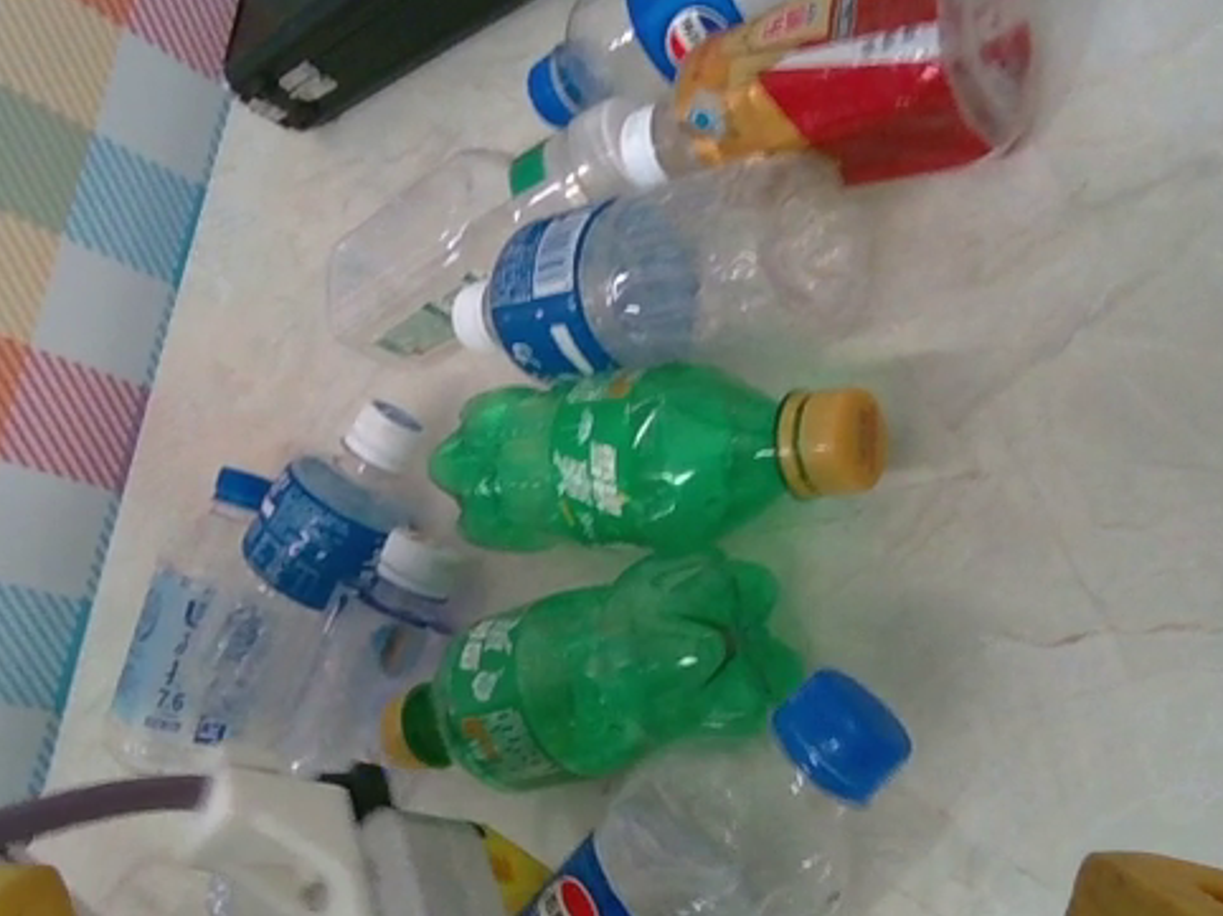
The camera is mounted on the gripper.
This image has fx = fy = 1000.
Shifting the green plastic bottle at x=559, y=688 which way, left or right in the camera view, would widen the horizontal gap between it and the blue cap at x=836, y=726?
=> left
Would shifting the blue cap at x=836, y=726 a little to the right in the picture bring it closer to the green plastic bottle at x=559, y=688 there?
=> no
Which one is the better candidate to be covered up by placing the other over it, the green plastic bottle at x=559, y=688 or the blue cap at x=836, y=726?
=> the blue cap
